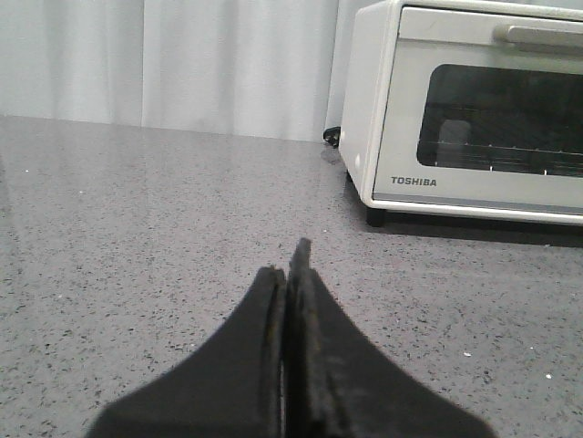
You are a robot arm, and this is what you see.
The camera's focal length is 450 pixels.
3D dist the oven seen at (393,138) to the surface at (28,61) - 637 millimetres
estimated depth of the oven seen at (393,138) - 390 millimetres
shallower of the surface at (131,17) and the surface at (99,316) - the surface at (99,316)
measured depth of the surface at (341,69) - 744 millimetres
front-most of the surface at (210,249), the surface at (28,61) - the surface at (210,249)
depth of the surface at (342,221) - 443 millimetres
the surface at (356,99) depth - 475 millimetres
